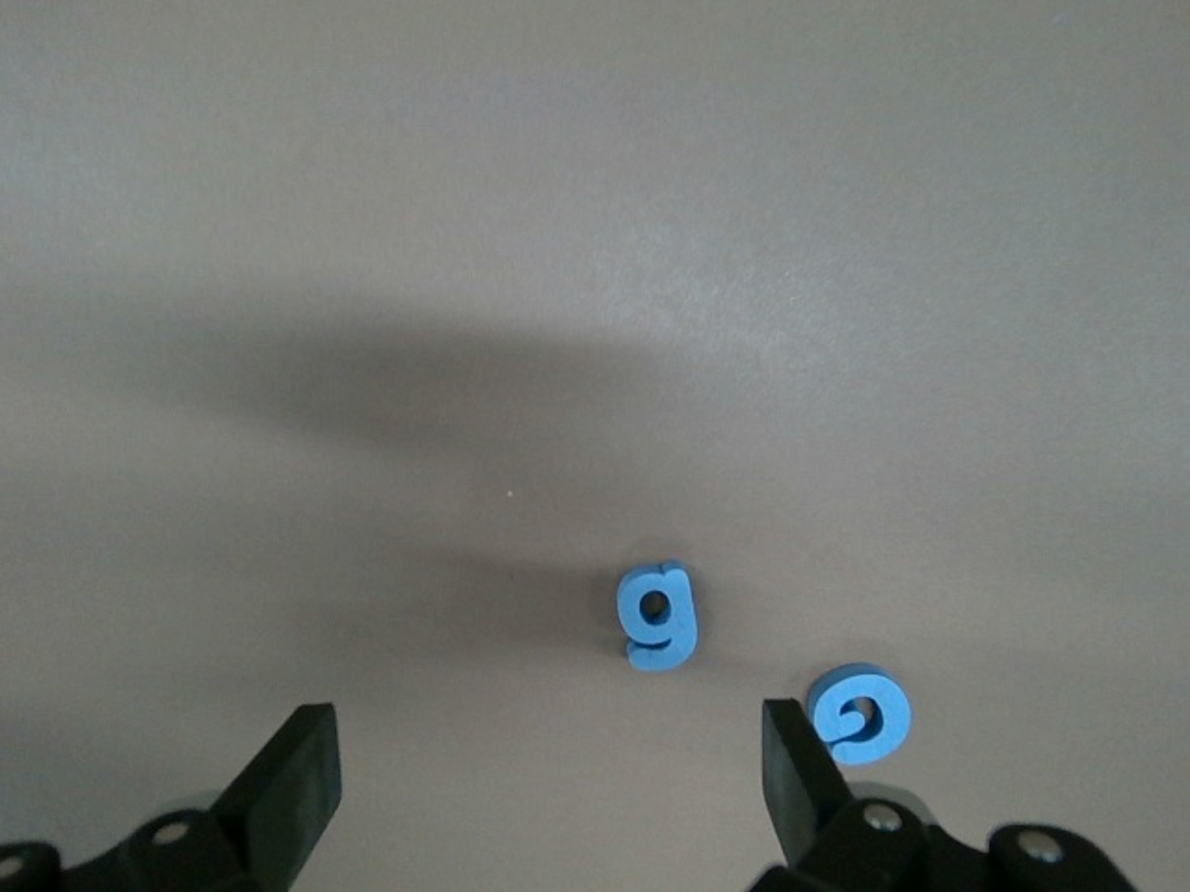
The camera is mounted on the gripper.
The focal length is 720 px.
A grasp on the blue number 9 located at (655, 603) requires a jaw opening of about 0.02 m.
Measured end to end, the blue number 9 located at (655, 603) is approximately 0.03 m.
